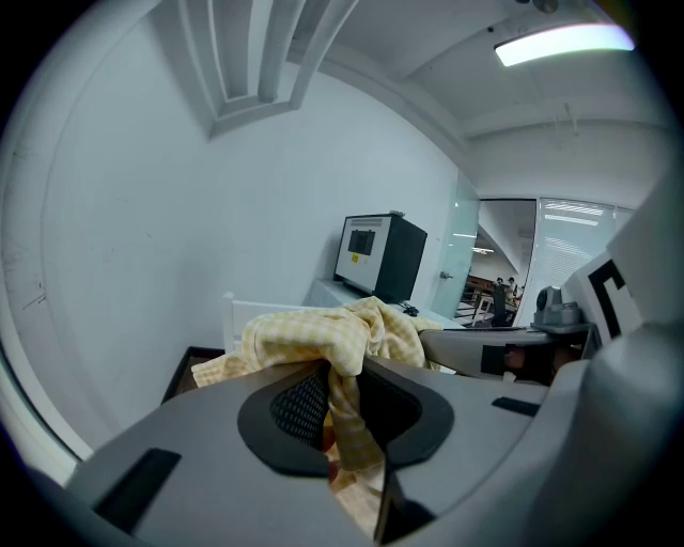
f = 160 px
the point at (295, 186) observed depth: 40.2 inches
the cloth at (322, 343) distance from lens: 3.6 inches
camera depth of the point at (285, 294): 45.9 inches
